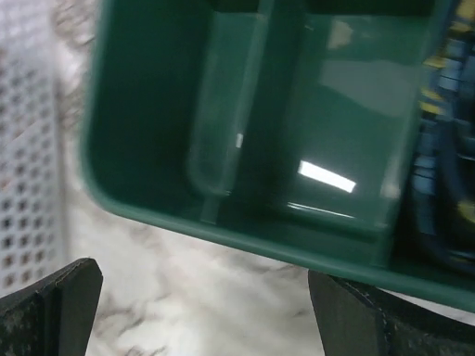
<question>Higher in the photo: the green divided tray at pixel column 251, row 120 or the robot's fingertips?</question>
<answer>The green divided tray at pixel column 251, row 120 is higher in the photo.</answer>
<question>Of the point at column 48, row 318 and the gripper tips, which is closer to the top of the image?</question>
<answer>The gripper tips are closer to the top edge than the point at column 48, row 318.</answer>
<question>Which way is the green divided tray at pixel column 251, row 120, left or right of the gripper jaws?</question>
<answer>Right for the green divided tray at pixel column 251, row 120.</answer>
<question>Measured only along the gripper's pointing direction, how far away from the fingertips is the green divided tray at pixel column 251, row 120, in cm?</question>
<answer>The green divided tray at pixel column 251, row 120: 6.8 cm.</answer>
